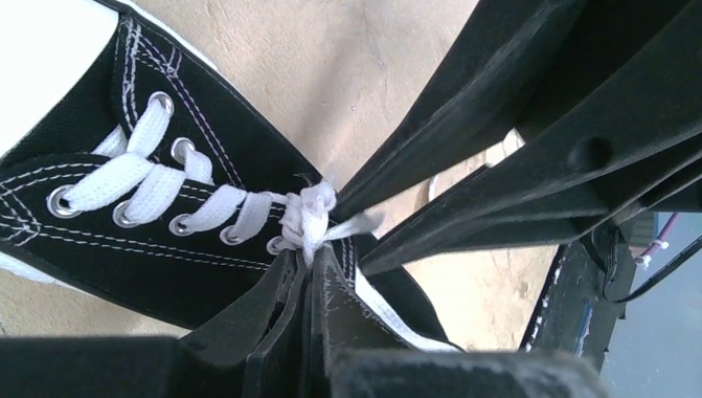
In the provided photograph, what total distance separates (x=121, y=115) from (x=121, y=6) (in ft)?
0.117

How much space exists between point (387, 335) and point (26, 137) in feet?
0.335

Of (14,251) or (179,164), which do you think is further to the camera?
(179,164)

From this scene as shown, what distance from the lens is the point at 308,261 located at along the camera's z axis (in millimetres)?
129

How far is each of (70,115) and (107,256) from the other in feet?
0.135

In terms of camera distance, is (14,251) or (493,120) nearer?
(14,251)

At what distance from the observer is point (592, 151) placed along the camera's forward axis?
4.24 inches

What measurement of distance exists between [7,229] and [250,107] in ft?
0.283

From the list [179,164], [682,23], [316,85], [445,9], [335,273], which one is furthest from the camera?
[445,9]

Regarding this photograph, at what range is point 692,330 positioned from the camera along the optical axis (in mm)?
585

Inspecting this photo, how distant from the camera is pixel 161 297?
142 millimetres

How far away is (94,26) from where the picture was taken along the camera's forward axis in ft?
0.404

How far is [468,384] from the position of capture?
32 mm

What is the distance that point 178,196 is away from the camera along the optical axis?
0.434ft

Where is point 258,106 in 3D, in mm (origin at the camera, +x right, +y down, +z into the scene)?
(-41, -41, 197)

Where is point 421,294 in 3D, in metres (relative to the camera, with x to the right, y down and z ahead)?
(0.034, 0.046, 0.220)

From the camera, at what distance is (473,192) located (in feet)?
0.412

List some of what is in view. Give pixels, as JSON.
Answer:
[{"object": "lace", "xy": [309, 245]}]
